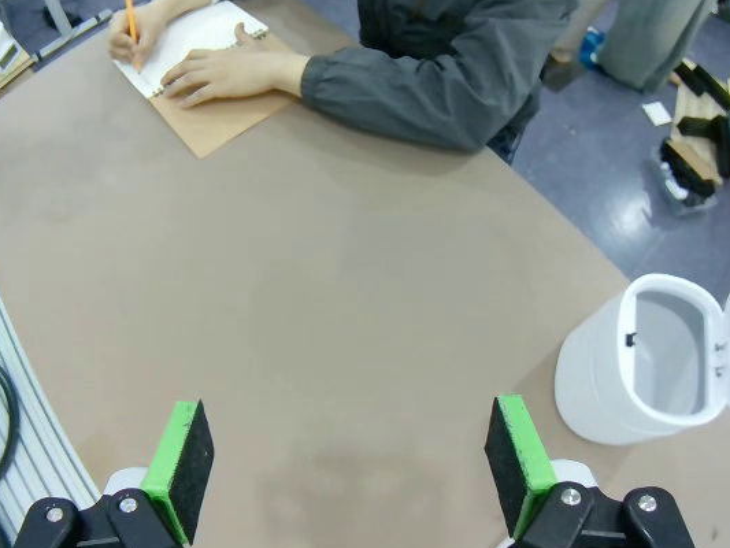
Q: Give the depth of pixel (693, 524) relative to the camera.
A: about 42 cm
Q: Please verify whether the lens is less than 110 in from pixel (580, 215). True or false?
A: true
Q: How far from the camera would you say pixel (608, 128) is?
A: about 183 cm
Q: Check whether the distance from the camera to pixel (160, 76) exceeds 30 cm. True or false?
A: true
